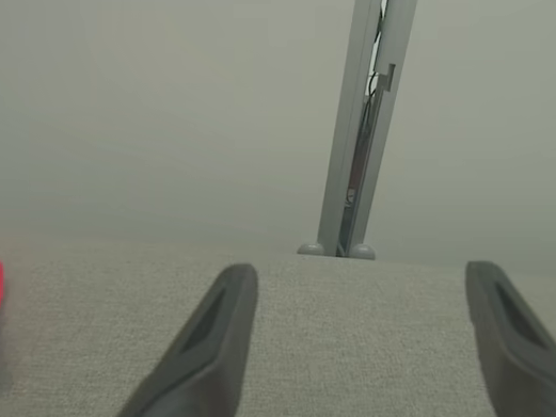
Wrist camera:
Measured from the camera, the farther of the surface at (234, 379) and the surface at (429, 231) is the surface at (429, 231).
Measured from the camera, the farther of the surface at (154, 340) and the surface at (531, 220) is the surface at (531, 220).
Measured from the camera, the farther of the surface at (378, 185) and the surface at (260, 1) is the surface at (378, 185).
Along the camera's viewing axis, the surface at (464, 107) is 26.6 inches out.
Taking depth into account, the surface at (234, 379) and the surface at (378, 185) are 26.1 inches apart.
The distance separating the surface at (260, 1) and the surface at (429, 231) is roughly 15.0 inches.
